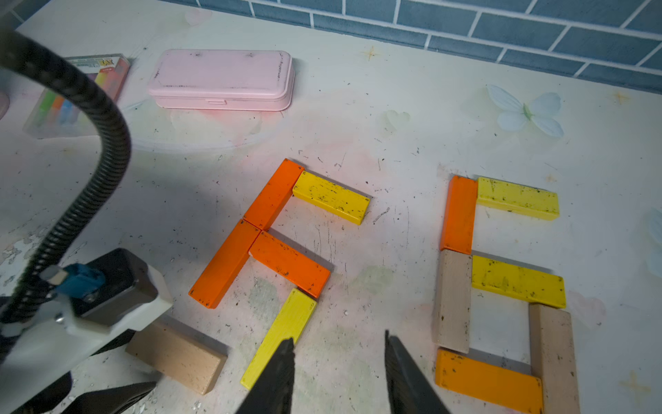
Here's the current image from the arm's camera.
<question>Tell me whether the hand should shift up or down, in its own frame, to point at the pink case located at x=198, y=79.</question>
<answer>up</answer>
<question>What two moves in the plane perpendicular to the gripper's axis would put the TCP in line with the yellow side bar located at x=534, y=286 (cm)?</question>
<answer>right: 20.1 centimetres; down: 7.8 centimetres</answer>
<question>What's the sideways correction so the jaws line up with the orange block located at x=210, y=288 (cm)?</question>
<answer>left: 13.1 centimetres</answer>
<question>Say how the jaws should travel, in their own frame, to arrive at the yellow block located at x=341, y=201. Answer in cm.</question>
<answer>right: 0.7 centimetres; down: 2.3 centimetres; forward: 19.1 centimetres</answer>
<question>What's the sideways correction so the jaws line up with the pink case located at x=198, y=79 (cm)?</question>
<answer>left: 19.6 centimetres</answer>
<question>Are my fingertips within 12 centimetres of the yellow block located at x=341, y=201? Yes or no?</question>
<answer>no</answer>
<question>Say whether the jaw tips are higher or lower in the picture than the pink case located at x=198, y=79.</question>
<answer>lower</answer>
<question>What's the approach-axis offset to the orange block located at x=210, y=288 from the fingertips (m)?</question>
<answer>0.121 metres</answer>
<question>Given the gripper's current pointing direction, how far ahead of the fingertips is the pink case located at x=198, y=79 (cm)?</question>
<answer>31.2 centimetres</answer>
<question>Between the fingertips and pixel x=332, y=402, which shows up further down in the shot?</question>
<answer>pixel x=332, y=402</answer>
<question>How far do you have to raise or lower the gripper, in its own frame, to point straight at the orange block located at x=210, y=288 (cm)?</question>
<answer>down: 8.5 centimetres</answer>
